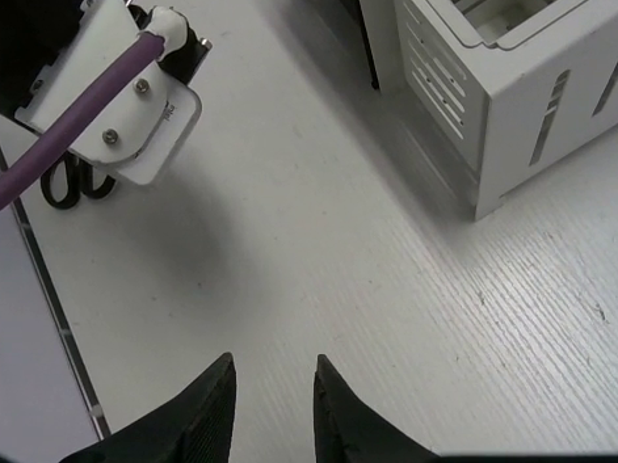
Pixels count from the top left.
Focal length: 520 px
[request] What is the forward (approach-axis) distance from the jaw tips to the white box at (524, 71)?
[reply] 9 cm
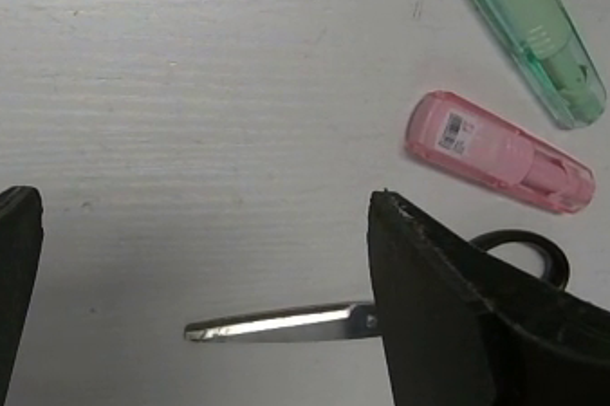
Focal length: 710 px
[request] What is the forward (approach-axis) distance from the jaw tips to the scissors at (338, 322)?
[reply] 3 cm
